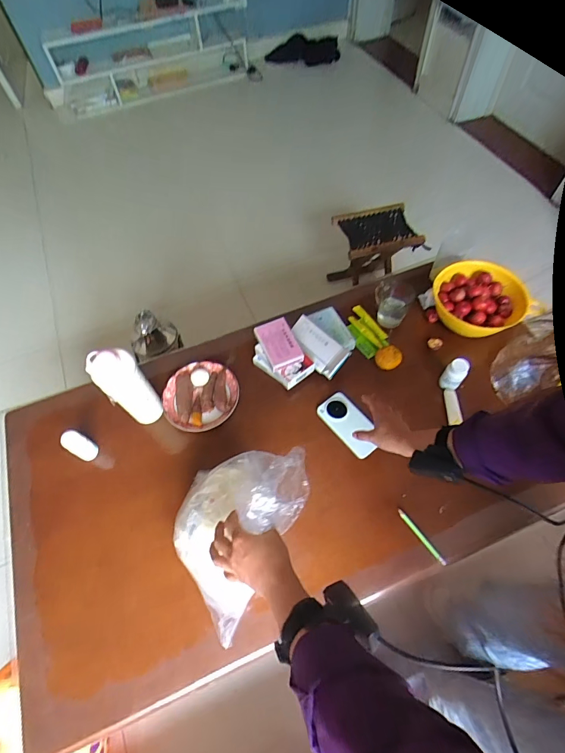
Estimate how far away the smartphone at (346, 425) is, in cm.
78.0
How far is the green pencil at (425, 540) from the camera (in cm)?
69.0
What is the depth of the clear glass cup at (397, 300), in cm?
89.2
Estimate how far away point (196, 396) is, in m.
0.83
